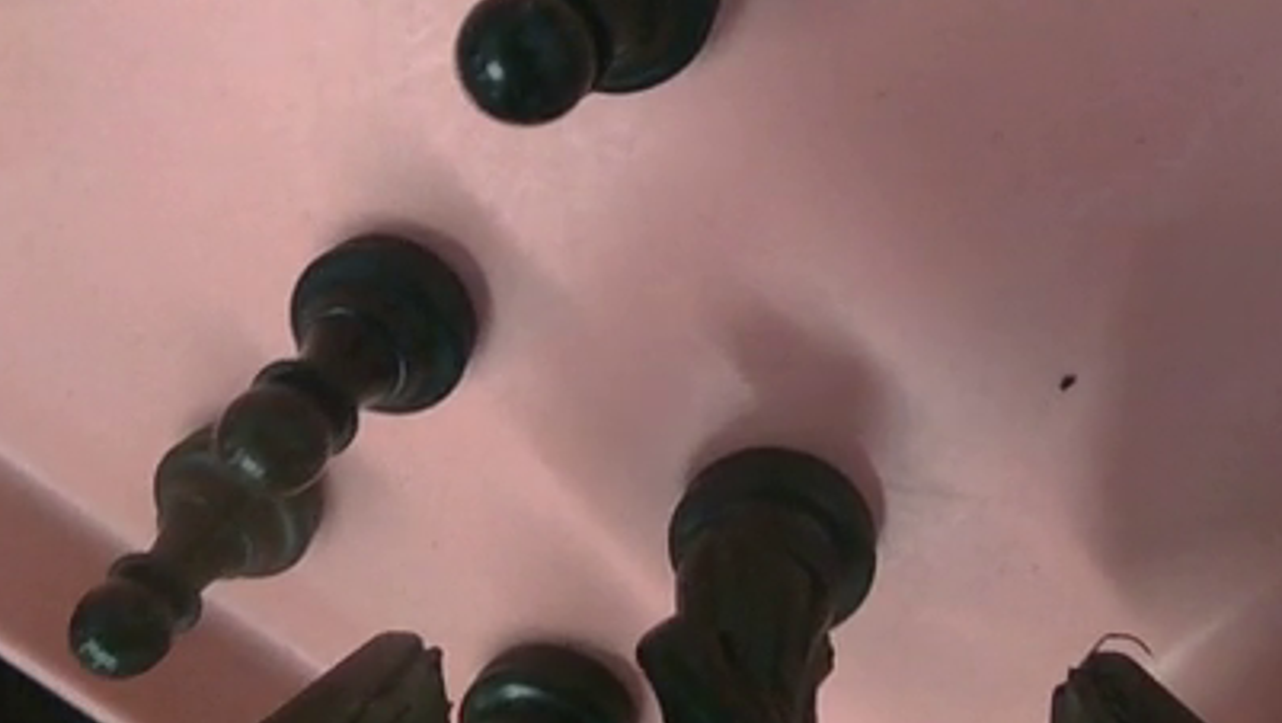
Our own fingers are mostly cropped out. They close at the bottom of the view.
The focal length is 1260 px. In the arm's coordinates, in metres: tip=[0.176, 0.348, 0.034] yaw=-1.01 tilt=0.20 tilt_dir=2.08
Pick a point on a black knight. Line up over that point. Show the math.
Black knight: at (756, 641)
Where the gripper would land: (760, 714)
Offset right in the image ≈ 0.000 m
Offset up in the image ≈ 0.007 m
Image right, in the arm's axes = (cos(yaw), sin(yaw)) = (cos(-1.01), sin(-1.01)) = (0.532, -0.847)
Image up, in the arm's axes = (-sin(yaw), cos(yaw)) = (0.847, 0.532)
Move = offset right · image right + offset up · image up = 0.000 · (0.532, -0.847) + 0.007 · (0.847, 0.532) = (0.006, 0.004) m
Target = tip + move = (0.176, 0.348) + (0.006, 0.004) = (0.182, 0.352) m
Length of the move = √(0.006² + 0.004²) = 0.007 m
Already lined up (within 0.02 m)? 0.007 < 0.02, so yes
